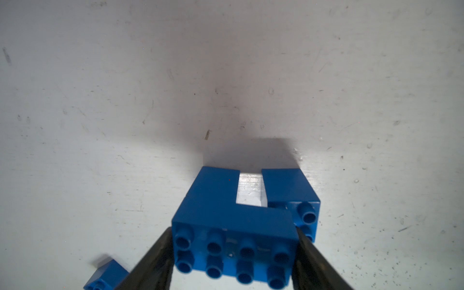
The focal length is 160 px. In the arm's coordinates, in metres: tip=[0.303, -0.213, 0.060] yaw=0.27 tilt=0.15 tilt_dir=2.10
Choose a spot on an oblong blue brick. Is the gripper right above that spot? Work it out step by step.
Oblong blue brick: pixel (233, 241)
Where the gripper would land: (231, 233)
Gap right in the picture: about 0.002 m
Gap up in the picture: about 0.010 m (measured in the arm's xy plane; from this camera angle, the point appears below the landing spot)
Picture right, in the arm's axes = (cos(yaw), sin(yaw)) = (cos(0.27), sin(0.27)) = (0.964, 0.267)
Picture up, in the arm's axes = (-sin(yaw), cos(yaw)) = (-0.267, 0.964)
Move = gap right * picture right + gap up * picture up = 0.002 * (0.964, 0.267) + 0.010 * (-0.267, 0.964) = (-0.001, 0.010) m
Target = tip + move = (0.303, -0.213) + (-0.001, 0.010) = (0.302, -0.203) m
Length of the move = sqrt((-0.001)^2 + 0.010^2) = 0.010 m
Lined up (within 0.02 m)? 0.010 < 0.02, so yes
